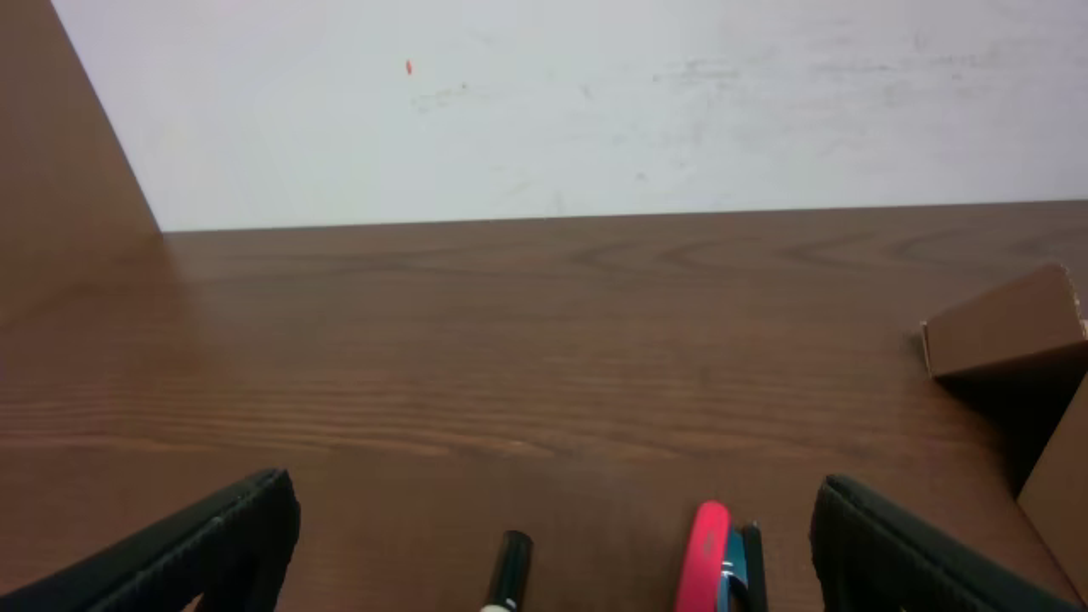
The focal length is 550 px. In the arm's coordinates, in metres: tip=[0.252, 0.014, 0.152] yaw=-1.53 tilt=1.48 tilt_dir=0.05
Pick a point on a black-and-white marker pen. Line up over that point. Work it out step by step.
Black-and-white marker pen: at (512, 566)
Going straight down, the gripper lands: below the picture
Offset right in the picture ≈ -0.027 m
Offset up in the picture ≈ 0.087 m
Picture right, in the arm's axes = (cos(yaw), sin(yaw)) = (cos(-1.53), sin(-1.53)) = (0.041, -0.999)
Picture up, in the arm's axes = (-sin(yaw), cos(yaw)) = (0.999, 0.041)
Move = offset right × picture right + offset up × picture up = -0.027 × (0.041, -0.999) + 0.087 × (0.999, 0.041) = (0.086, 0.031) m
Target = tip + move = (0.252, 0.014) + (0.086, 0.031) = (0.338, 0.045) m
Length of the move = √(0.086² + 0.031²) = 0.091 m
Already lined up (within 0.02 m)? 0.091 ≥ 0.02, so no
